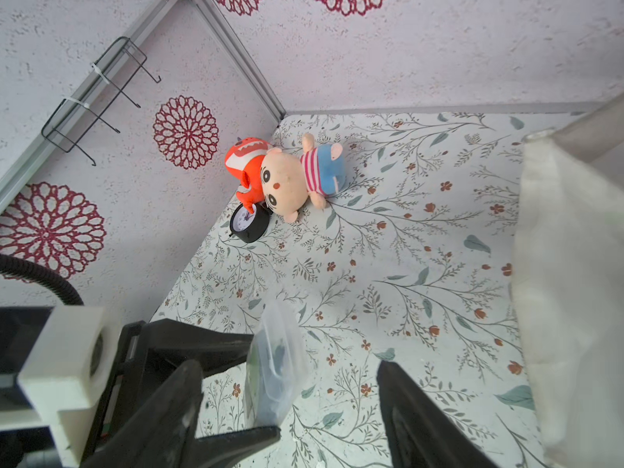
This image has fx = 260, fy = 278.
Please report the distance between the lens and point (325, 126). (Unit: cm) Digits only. 65.5
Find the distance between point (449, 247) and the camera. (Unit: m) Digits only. 0.379
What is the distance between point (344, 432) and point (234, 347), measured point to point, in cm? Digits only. 23.5
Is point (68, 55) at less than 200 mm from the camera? no
